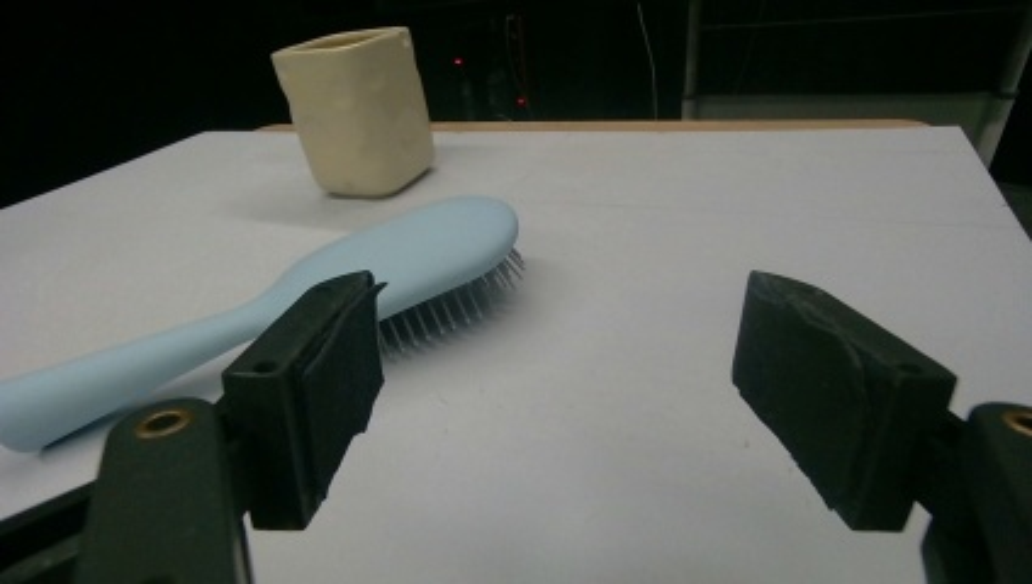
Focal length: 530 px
Q: Which is it for the cup to reach the pale blue plastic hairbrush: farther from the camera, or closer to it?
Options: closer | farther
A: closer
Q: In the image, should the pale blue plastic hairbrush move up or down to reach the cup?
Options: up | down
A: up
Q: With fingers that open to 6 inches, is the cup too wide for the gripper to close around it?
Options: No | Yes
A: No
